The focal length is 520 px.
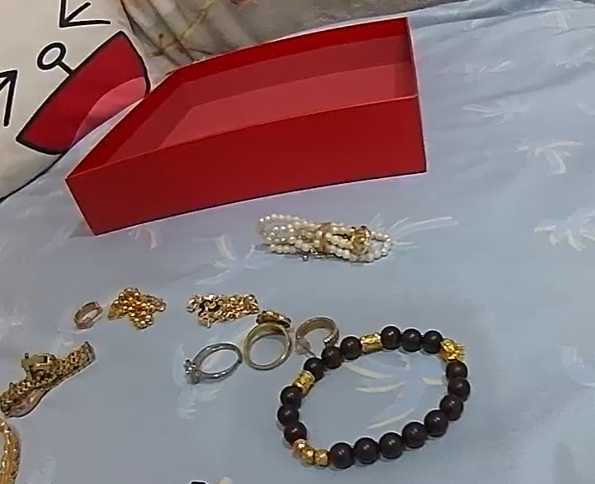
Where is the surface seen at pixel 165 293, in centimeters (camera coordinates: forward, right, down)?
(26.9, -7.0, 2.5)

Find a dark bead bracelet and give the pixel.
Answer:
(376, 397)

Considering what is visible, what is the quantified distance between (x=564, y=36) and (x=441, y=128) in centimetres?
19.5

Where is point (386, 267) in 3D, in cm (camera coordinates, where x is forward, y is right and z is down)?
(23.3, 4.0, 1.2)

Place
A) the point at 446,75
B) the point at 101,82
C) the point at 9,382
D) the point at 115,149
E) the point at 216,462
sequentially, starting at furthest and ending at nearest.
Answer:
1. the point at 101,82
2. the point at 446,75
3. the point at 115,149
4. the point at 9,382
5. the point at 216,462

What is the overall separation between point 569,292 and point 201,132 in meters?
0.363

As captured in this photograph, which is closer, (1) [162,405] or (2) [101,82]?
(1) [162,405]

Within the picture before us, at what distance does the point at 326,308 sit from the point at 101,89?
50.2cm

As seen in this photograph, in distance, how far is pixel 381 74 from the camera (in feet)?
1.549

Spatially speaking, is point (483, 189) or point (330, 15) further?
point (330, 15)

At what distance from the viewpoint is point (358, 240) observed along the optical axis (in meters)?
0.239

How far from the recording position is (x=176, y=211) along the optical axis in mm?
343

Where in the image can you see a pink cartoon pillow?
(8, 71)

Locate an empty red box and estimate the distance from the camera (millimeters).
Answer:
[267,129], 302 millimeters

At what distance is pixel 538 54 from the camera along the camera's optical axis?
41.4 centimetres

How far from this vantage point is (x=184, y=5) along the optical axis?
25.63 inches

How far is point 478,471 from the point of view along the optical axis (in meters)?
0.136

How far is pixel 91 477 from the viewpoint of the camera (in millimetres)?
179

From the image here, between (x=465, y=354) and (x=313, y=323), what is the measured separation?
0.212 ft

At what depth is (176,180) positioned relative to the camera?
0.330 m

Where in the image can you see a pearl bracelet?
(326, 238)
